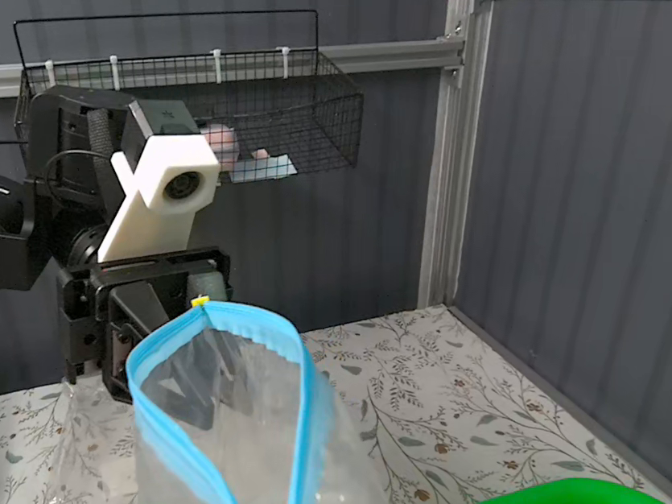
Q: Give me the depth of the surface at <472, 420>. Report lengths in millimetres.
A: About 666 mm.
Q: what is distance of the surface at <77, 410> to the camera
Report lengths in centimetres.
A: About 66.0 cm.
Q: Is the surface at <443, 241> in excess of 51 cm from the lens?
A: Yes.
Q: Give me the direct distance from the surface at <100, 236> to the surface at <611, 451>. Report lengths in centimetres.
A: About 59.0 cm.
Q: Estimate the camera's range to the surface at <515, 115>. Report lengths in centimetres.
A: About 78.2 cm.
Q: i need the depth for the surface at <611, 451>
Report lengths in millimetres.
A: About 629 mm.
